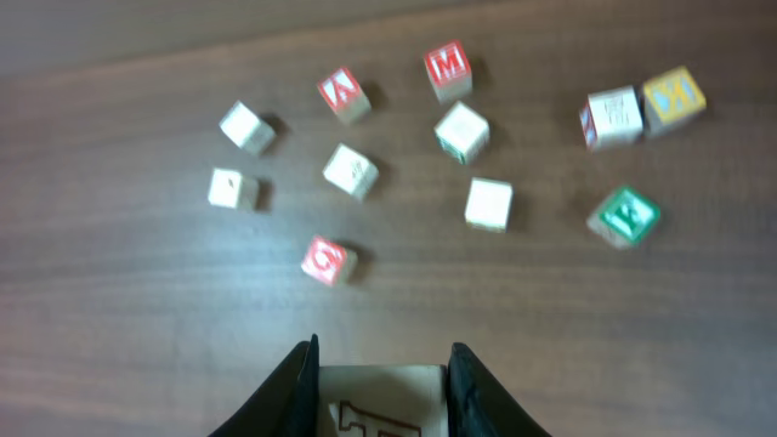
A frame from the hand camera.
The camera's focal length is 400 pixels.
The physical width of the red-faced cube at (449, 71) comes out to 3 centimeters.
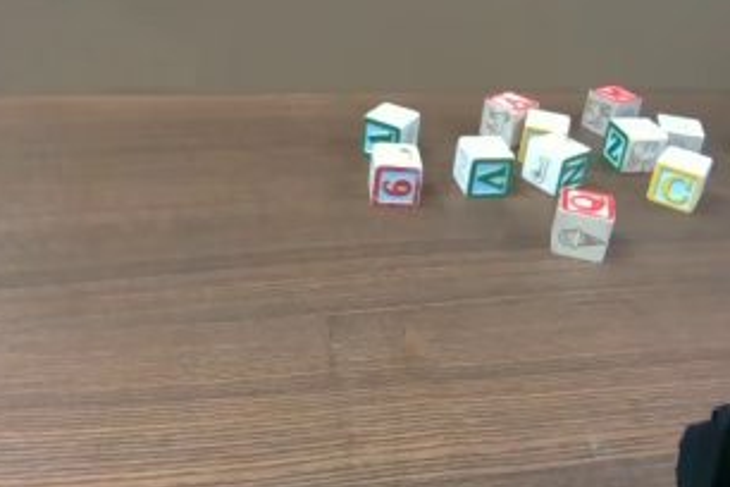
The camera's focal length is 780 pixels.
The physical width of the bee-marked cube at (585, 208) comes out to 3 centimeters.
